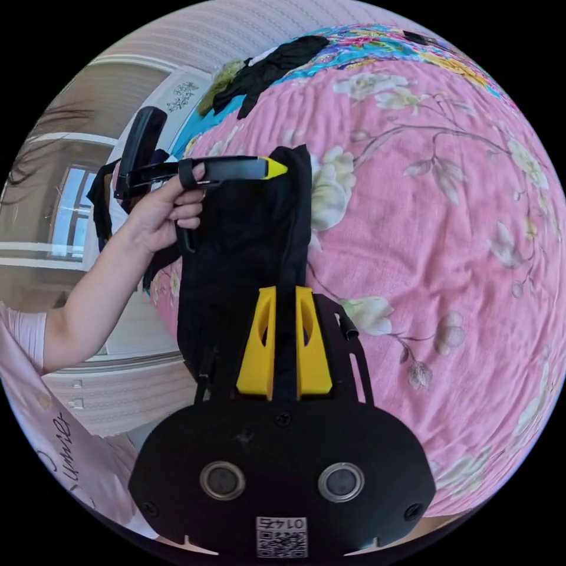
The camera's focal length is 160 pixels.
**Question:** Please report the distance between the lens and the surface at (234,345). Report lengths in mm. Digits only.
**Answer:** 75

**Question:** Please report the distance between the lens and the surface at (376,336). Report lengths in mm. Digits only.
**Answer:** 138

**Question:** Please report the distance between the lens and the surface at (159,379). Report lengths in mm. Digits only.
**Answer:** 1276

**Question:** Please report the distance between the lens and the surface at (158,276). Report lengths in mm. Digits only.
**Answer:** 572

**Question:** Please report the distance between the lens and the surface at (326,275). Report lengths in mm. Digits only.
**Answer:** 176

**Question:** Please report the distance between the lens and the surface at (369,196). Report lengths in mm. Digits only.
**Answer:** 147

